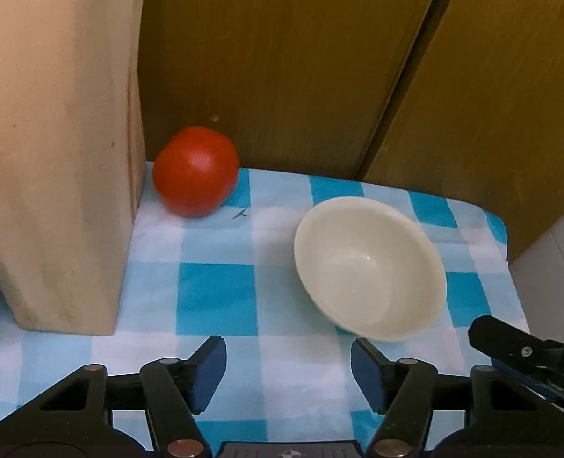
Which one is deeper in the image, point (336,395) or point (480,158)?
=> Point (480,158), by depth.
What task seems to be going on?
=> The gripper may be about to pick up or move one of the items on the table, though nothing is held yet.
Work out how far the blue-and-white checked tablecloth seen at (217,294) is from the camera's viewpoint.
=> I'd estimate 9.3 inches.
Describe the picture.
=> A round red object that looks like a tomato or apple and a cream-white bowl or cup sit on a blue-and-white checked cloth, with wooden surfaces behind and to the left and black gripper parts along the bottom.
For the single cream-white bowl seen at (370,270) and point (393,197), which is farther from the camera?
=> It would be point (393,197).
